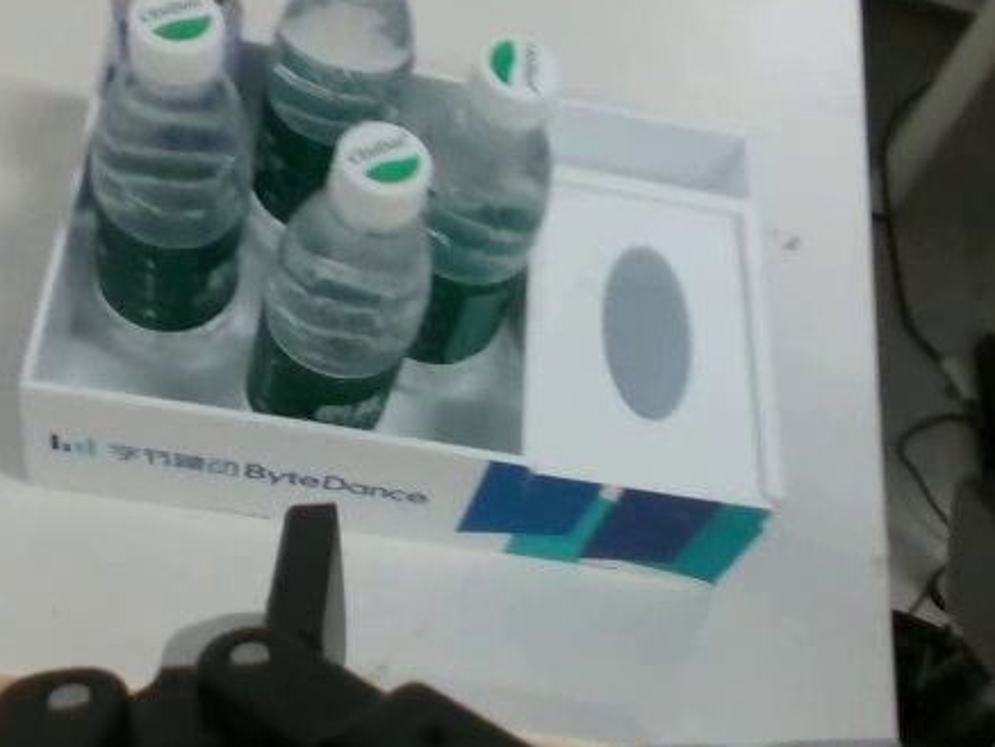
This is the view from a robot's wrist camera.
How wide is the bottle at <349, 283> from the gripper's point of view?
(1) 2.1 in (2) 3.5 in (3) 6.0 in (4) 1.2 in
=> (1)
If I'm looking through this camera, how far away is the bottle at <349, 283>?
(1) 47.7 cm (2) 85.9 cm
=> (1)
